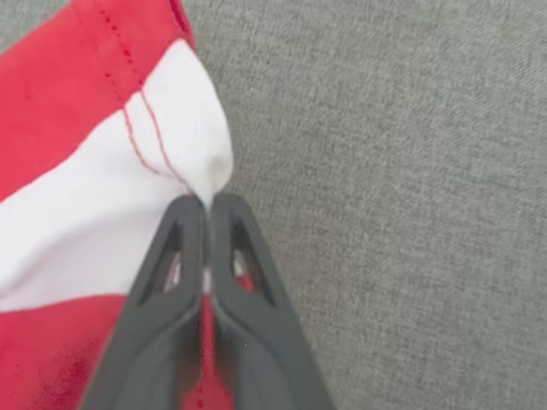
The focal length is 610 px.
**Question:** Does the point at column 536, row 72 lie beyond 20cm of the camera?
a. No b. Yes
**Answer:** a

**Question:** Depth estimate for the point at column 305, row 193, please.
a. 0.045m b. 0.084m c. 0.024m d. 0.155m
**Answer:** d

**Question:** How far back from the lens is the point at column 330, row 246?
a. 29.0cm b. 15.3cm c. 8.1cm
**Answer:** b

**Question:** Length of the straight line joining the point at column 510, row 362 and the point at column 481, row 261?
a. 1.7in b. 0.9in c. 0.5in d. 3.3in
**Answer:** b

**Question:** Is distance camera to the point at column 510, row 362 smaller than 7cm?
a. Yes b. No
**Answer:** b

